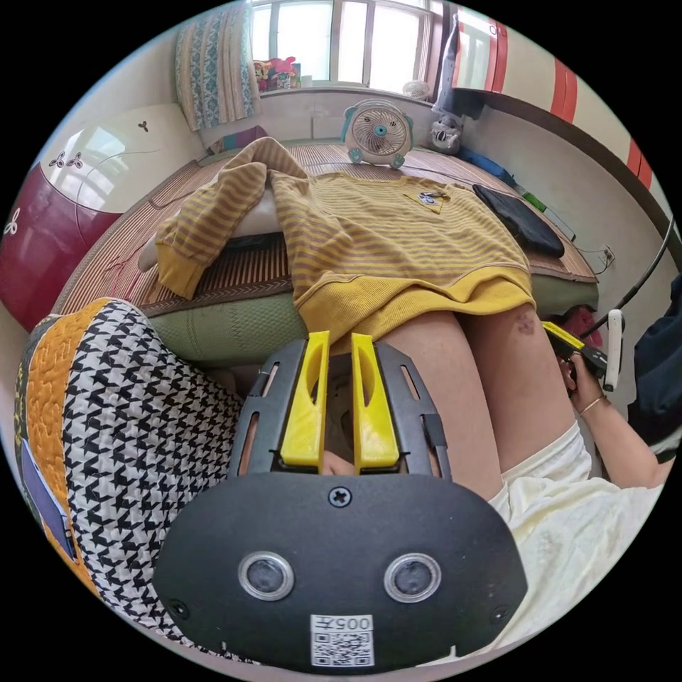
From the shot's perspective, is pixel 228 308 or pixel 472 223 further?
pixel 472 223

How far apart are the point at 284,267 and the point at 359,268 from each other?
15.9 cm

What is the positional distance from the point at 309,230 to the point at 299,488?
39.0cm

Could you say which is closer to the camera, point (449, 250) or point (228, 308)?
point (228, 308)

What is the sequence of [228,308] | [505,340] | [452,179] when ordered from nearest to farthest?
[505,340]
[228,308]
[452,179]

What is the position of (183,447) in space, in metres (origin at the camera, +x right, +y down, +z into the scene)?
(-0.317, 0.203, 0.286)

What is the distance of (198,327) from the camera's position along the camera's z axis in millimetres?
339

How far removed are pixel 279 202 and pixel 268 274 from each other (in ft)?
0.49

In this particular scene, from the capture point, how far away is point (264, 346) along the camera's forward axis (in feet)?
1.24

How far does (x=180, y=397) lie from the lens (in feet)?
1.01

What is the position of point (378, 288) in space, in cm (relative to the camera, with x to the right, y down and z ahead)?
(5.1, -8.4, 29.1)

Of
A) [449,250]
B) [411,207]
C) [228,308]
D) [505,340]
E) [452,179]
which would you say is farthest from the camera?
[452,179]

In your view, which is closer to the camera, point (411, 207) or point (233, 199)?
point (233, 199)

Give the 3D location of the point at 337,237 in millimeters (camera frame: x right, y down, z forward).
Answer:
(-14, -220, 379)

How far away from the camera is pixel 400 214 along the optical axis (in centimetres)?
51.2

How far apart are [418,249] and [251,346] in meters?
0.44

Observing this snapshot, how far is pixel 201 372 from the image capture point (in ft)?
1.32

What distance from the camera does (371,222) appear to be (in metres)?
0.48

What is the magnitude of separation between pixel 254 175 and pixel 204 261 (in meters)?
0.20

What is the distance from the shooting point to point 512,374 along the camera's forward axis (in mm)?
263

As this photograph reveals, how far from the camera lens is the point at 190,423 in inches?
12.77

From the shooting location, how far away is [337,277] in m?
0.31

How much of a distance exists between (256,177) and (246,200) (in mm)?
60
